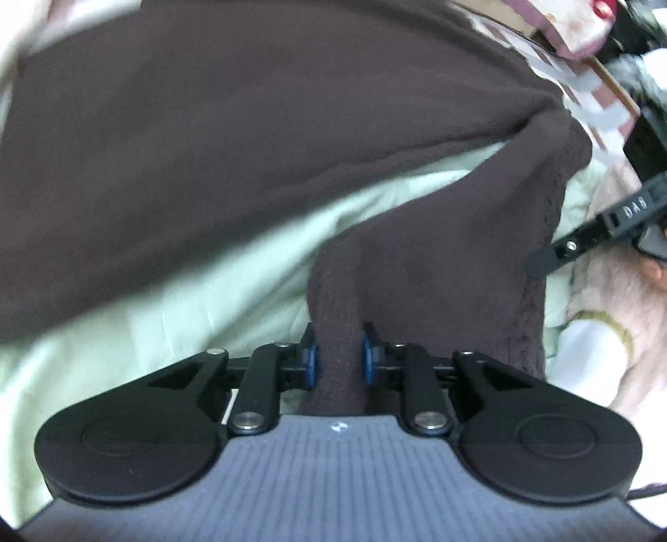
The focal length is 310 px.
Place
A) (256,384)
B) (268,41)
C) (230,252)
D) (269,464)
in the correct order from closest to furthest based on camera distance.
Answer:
(269,464), (256,384), (230,252), (268,41)

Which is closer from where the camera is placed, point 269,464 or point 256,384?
point 269,464

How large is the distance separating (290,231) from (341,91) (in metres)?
0.150

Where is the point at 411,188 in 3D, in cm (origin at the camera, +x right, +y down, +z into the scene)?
(5.9, -5.6, 24.0)

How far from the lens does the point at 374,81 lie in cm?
27.4

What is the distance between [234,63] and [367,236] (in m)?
0.206

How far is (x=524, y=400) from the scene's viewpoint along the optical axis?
6.1 centimetres

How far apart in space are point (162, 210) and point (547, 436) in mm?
215

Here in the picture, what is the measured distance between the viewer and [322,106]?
240 mm

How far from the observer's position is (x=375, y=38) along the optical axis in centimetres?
30.6

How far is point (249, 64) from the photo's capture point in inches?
9.50

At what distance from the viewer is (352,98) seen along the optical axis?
25.2 cm

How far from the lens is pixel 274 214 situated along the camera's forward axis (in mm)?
195

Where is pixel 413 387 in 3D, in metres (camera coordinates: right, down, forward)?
(0.020, 0.034, 0.075)

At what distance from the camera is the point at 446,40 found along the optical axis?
1.154 ft

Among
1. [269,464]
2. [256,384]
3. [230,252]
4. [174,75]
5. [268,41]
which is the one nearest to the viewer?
[269,464]

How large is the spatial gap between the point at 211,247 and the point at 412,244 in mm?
132

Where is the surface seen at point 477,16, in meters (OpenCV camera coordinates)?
(0.319, -0.552, 0.496)

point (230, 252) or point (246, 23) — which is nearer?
point (230, 252)

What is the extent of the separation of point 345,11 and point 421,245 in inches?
12.99

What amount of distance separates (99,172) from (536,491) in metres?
0.271

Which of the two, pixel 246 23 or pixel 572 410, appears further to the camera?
pixel 246 23

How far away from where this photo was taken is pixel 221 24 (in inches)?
9.88
